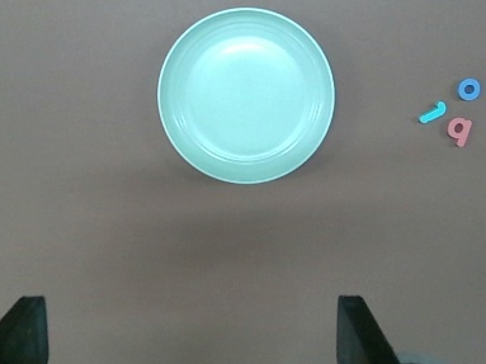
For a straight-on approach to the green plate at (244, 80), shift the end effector 3.2 cm right and 7.3 cm up.
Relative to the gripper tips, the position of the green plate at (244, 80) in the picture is higher.
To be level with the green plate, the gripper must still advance 41.1 cm.
